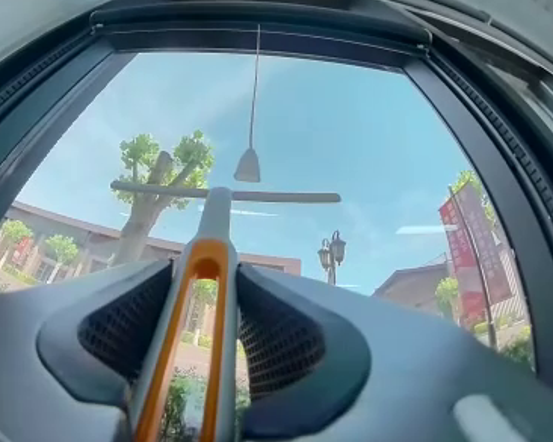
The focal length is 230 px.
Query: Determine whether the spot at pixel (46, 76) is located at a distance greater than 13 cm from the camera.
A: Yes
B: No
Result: A
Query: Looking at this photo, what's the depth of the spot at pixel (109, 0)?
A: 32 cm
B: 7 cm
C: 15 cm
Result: A
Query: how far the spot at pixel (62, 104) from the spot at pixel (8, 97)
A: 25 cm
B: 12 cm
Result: B
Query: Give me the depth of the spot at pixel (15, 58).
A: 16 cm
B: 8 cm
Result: A
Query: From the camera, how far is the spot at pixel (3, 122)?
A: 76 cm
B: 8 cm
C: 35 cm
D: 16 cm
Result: D
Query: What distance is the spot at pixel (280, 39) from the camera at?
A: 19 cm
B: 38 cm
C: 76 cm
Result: B
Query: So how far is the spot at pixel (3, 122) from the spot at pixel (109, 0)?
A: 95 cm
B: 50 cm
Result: B
